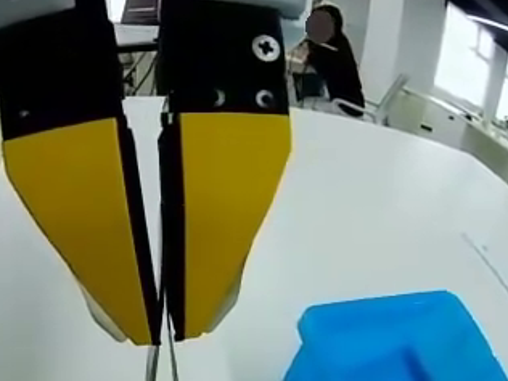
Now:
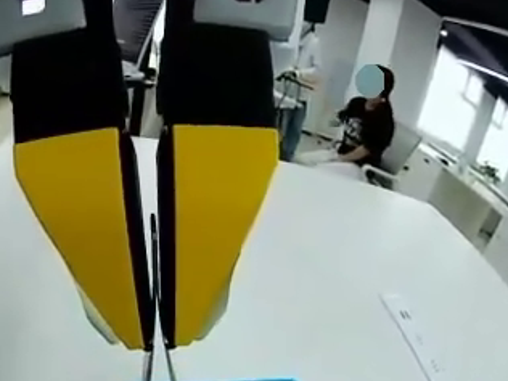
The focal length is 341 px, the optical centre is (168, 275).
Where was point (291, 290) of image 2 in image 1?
[387, 225]
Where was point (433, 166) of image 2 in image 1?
[458, 123]
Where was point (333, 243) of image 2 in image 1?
[405, 185]
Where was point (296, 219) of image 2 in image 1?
[365, 164]
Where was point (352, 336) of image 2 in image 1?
[451, 267]
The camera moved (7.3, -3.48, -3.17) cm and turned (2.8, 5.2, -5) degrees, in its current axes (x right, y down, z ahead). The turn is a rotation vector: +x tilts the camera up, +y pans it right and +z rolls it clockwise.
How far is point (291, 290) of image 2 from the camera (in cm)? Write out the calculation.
In image 1: (387, 225)
Lens distortion: too large to triangulate
Depth by eye ~ 36.4 cm
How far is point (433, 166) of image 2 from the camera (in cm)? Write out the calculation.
In image 1: (458, 123)
Lens distortion: too large to triangulate
Depth by eye ~ 221.3 cm
